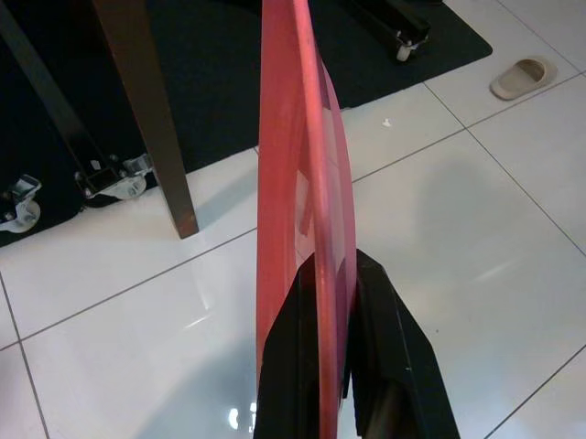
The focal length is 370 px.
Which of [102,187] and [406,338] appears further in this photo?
[102,187]

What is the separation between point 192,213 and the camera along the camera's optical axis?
67.6 centimetres

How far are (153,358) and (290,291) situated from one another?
65.7 centimetres

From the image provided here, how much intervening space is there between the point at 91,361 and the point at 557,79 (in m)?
1.437

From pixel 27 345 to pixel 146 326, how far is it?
197 mm

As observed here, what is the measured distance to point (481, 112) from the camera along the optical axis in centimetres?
101.6

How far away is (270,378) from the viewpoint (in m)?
0.065

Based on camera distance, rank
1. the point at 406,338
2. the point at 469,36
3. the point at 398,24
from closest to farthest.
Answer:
the point at 406,338 < the point at 398,24 < the point at 469,36

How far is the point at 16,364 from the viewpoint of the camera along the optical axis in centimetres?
61.4

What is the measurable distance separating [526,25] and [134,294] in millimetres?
1456

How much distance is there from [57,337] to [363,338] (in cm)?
73.6

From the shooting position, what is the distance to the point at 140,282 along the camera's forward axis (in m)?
0.699

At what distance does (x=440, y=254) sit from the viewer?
807 millimetres

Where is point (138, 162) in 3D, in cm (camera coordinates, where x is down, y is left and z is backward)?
(-10.4, 30.3, -71.4)

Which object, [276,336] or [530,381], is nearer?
[276,336]

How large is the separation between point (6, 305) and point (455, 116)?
110.2 cm

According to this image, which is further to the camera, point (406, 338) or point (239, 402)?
point (239, 402)

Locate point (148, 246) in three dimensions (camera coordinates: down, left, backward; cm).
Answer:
(6.2, 29.0, -73.1)

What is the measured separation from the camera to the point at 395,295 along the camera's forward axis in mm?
82

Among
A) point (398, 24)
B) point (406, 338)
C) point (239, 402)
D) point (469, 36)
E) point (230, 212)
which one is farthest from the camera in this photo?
point (469, 36)

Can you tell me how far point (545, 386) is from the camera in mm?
695

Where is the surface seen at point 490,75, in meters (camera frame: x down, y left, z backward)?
(-0.421, -0.590, -1.093)

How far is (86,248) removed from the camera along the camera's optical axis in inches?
28.08
